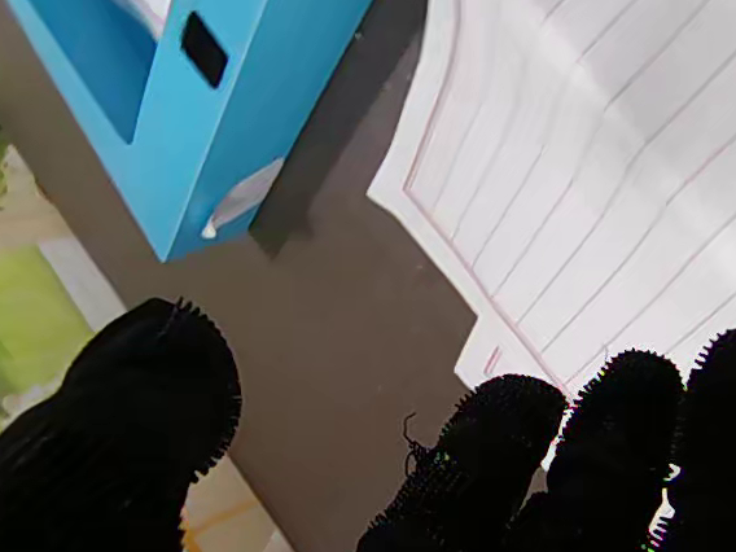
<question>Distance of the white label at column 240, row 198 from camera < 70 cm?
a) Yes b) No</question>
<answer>a</answer>
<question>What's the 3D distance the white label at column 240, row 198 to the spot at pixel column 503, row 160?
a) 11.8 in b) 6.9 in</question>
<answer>b</answer>
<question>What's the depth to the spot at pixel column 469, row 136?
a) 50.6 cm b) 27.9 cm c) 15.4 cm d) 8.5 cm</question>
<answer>b</answer>
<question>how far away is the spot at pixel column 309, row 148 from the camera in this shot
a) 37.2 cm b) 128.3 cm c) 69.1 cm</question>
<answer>a</answer>
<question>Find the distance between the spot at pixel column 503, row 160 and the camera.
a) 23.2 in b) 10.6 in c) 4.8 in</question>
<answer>b</answer>
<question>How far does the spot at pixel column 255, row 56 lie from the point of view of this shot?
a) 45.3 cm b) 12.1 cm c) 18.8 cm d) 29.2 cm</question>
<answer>d</answer>
